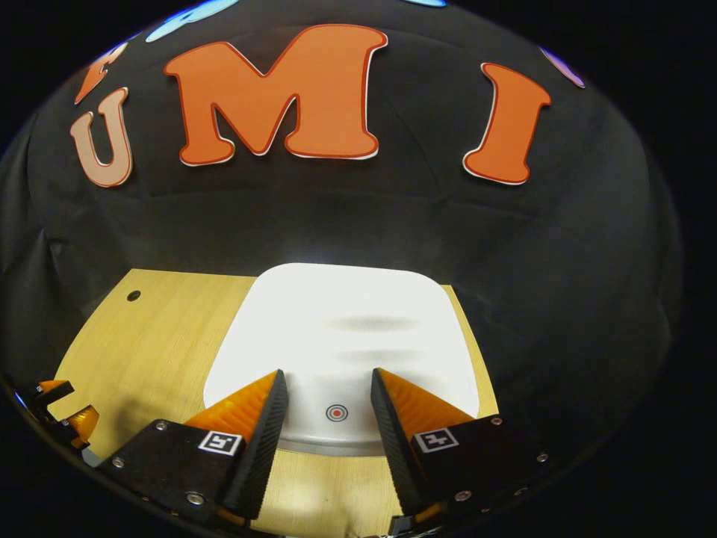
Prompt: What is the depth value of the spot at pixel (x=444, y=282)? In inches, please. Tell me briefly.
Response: The range from the camera to the spot at pixel (x=444, y=282) is 23.3 in.

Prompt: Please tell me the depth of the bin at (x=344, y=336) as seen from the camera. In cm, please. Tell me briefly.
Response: The estimated depth of the bin at (x=344, y=336) from the camera is 19.1 cm.

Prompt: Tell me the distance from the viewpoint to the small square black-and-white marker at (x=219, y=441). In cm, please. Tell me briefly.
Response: From the lens, the small square black-and-white marker at (x=219, y=441) is about 5.3 cm away.

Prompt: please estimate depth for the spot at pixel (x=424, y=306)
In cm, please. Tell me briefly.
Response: The z-distance from the camera to the spot at pixel (x=424, y=306) is 22.4 cm.

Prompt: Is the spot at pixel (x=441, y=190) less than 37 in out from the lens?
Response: Yep.

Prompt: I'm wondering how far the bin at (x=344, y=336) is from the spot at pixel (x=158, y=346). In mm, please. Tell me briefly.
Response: The Euclidean distance from the spot at pixel (x=158, y=346) to the bin at (x=344, y=336) measures 519 mm.

